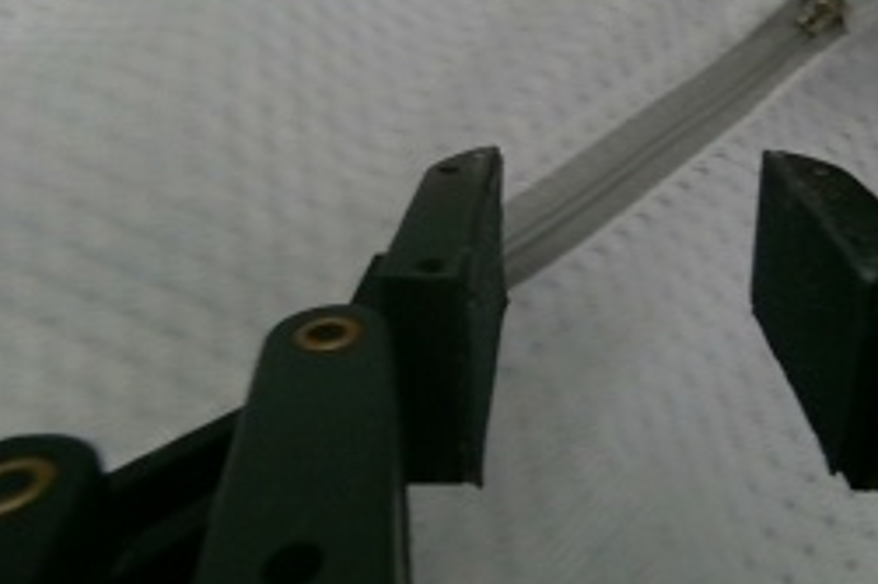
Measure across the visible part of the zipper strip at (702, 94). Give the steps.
True size ≈ 1.5 cm
Edge pixels: (689, 76), (726, 127)
Apparent size = sqrt((726 - 689)^2 + (127 - 76)^2) = 63 px
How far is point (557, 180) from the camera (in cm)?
16.2
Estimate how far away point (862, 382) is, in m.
0.075
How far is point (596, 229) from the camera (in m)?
0.164
